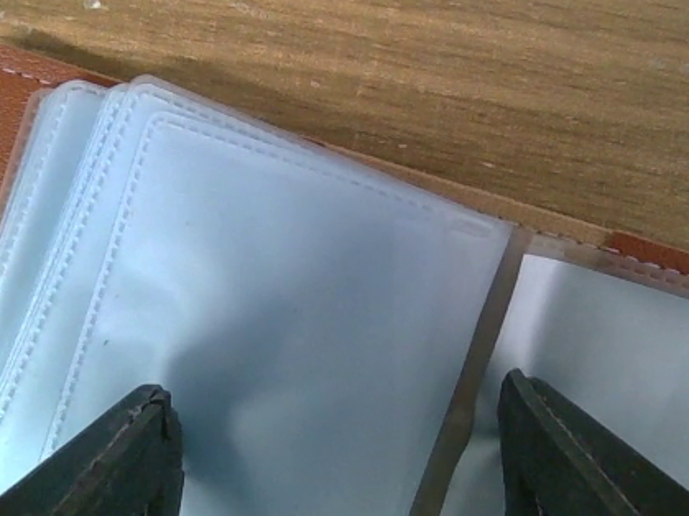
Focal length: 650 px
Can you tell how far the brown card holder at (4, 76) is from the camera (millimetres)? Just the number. 105
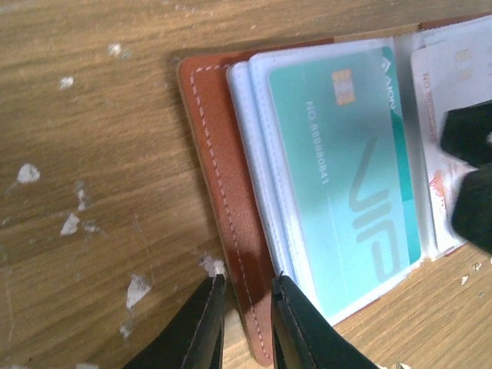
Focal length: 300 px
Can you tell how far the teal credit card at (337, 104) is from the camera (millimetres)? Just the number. 98
